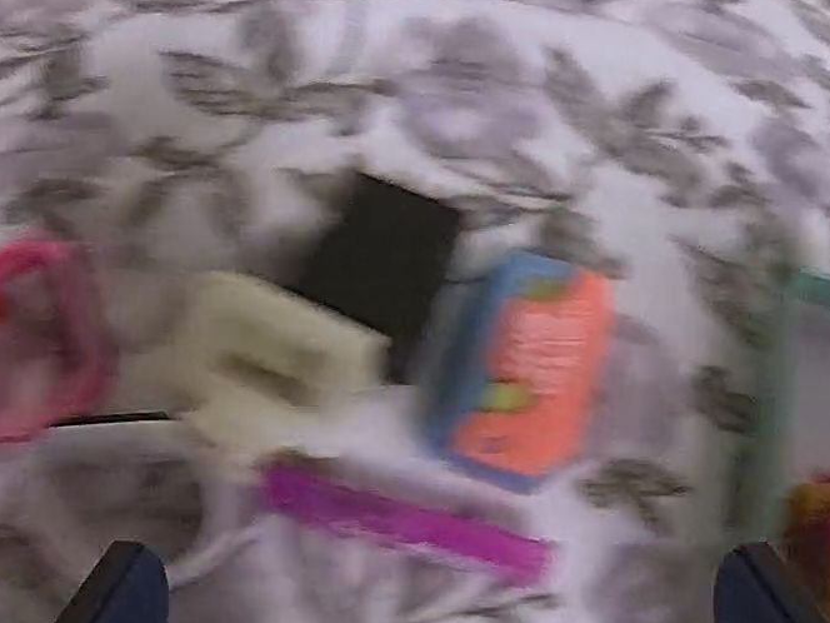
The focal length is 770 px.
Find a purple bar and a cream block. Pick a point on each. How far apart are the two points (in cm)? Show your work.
Purple bar: at (403, 524), depth ~ 19.9 cm
Cream block: at (278, 362), depth ~ 20.8 cm
Difference across the image ~ 5.5 cm
Depth difference = 20.8 - 19.9 = 0.9 cm
Straight-line distance = sqrt(difference across the image**2 + depth difference**2) = sqrt(5.5**2 + 0.9**2) = 5.6 cm
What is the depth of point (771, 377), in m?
0.225
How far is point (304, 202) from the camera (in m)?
0.258
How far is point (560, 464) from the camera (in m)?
0.227
